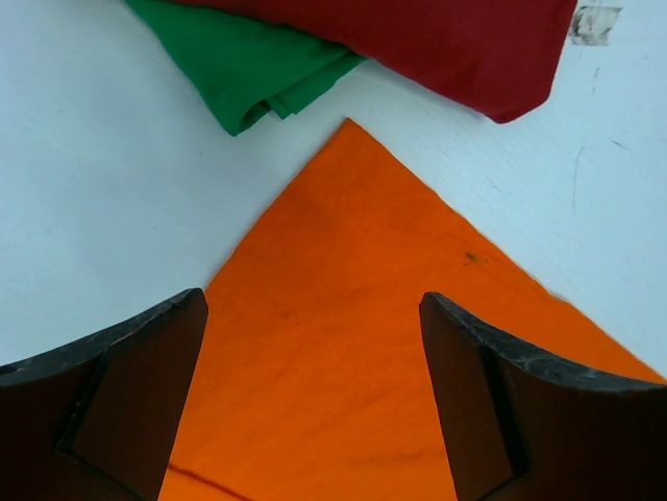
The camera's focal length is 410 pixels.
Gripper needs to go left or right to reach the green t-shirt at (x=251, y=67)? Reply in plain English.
Aligning the TCP with the green t-shirt at (x=251, y=67) requires a shift to the left.

